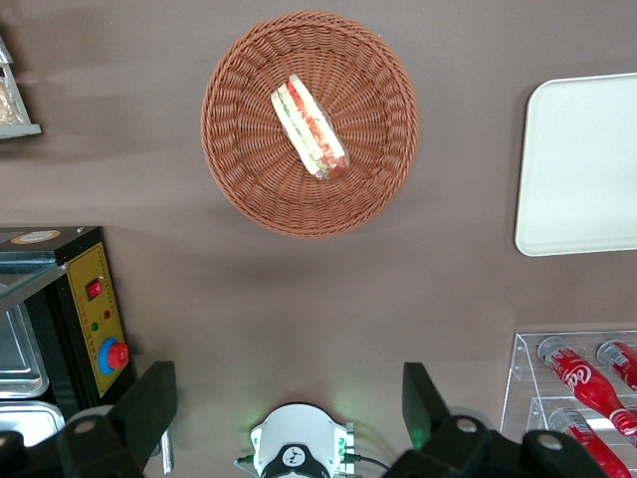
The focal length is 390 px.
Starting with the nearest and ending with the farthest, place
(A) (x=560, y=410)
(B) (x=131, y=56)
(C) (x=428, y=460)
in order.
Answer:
(C) (x=428, y=460) → (B) (x=131, y=56) → (A) (x=560, y=410)

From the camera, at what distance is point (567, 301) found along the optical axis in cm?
66.1

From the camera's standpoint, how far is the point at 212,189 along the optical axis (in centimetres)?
60.2

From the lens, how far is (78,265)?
0.559 metres

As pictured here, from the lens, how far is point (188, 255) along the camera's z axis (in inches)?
25.21

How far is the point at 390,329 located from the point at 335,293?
0.395ft

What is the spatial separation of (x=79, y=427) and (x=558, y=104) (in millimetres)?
656

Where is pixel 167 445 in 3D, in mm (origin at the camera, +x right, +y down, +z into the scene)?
(-277, 364, 693)

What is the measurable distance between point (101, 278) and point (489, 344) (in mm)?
671

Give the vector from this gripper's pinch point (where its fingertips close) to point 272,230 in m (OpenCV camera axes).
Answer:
(-0.060, -0.073, 0.403)

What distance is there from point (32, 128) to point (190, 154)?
0.736 feet

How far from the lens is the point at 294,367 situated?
0.715m

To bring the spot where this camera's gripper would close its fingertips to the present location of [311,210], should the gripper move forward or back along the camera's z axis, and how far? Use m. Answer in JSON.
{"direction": "forward", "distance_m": 0.425}

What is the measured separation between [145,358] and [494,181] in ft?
2.219

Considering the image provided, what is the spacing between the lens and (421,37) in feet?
1.727

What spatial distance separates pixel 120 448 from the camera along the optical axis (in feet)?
0.298

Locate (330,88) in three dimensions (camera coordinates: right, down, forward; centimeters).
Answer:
(1.3, -21.5, 53.1)

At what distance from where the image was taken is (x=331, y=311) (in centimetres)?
67.2

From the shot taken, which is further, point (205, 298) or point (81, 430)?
point (205, 298)

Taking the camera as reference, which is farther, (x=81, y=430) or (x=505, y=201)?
(x=505, y=201)

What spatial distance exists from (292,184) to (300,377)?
1.204 ft

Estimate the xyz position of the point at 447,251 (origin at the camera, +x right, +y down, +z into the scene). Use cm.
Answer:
(20.7, 1.2, 63.2)

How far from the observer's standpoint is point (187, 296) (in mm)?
667

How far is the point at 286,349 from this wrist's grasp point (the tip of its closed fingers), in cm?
55.6

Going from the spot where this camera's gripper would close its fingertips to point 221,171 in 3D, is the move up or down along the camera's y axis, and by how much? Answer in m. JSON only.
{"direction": "up", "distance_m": 0.154}

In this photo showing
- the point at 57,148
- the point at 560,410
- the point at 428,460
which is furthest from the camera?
the point at 560,410

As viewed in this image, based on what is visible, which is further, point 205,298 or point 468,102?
point 205,298
